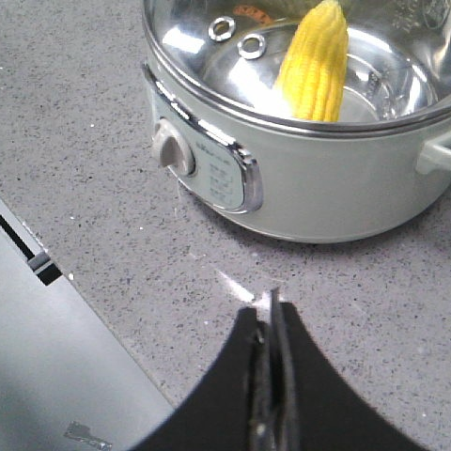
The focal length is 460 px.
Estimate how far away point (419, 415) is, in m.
0.292
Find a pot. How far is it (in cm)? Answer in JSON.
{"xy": [337, 169], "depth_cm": 25.7}
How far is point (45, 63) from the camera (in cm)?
46.4
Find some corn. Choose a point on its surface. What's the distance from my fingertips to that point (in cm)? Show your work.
Where the fingertips would meet: at (271, 341), depth ≈ 11.7 cm
Corn: at (316, 61), depth ≈ 32.9 cm
Forward = object depth − fingertip depth = 32.9 − 11.7 = 21.2 cm
Right of the fingertips ≈ 3.7 cm
Down from the fingertips ≈ -14.0 cm
Total distance = √(forward² + right² + down²) = √(21.2² + 3.7² + (-14.0)²) = 25.7 cm
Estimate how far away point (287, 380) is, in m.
0.081
